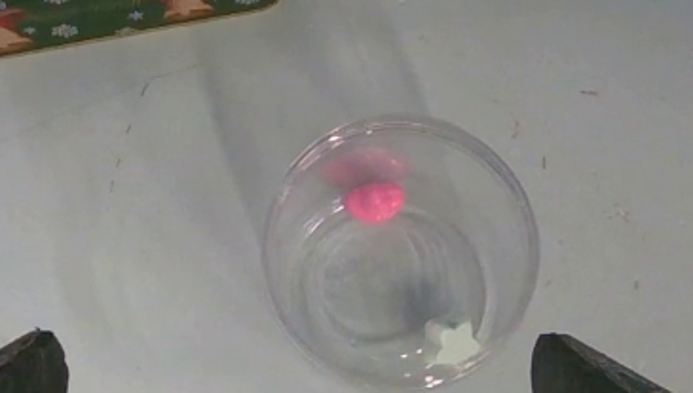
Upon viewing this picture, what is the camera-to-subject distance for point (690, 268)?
0.34m

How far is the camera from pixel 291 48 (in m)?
0.37

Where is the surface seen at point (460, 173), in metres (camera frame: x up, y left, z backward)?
(0.009, -0.048, -0.352)

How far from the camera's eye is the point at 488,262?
0.34m

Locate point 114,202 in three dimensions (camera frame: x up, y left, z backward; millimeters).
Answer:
(-3, 101, -352)

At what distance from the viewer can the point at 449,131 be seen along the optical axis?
0.36 meters

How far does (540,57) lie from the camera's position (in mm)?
367

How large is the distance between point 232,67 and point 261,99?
2.0cm

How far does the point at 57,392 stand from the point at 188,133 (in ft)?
0.74

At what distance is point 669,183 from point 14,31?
0.29 m

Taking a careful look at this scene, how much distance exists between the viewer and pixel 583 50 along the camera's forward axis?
367 millimetres

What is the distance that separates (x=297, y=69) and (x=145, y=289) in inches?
4.62

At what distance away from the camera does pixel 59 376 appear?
0.474ft

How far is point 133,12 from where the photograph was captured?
0.35 metres

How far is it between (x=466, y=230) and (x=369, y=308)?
5.2 centimetres

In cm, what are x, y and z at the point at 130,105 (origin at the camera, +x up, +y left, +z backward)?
(4.0, 9.7, -36.3)

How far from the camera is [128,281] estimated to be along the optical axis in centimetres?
34.2

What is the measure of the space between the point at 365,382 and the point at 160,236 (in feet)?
0.35
